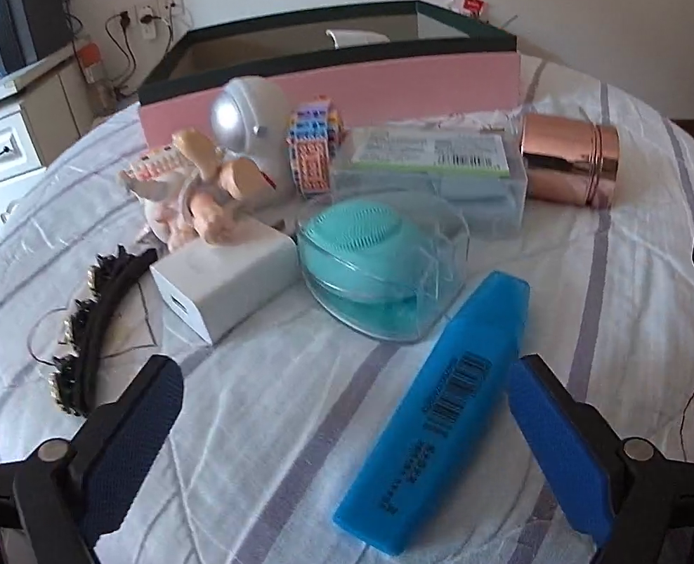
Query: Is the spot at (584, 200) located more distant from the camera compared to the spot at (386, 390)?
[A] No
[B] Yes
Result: [B] Yes
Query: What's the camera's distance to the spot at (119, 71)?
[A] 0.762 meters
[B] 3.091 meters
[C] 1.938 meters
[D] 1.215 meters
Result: [D] 1.215 meters
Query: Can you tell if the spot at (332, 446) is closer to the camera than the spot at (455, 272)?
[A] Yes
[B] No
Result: [A] Yes
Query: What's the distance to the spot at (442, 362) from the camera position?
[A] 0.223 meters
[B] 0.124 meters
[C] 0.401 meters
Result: [B] 0.124 meters
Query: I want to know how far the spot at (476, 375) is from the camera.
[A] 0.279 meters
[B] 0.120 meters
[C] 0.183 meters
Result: [B] 0.120 meters
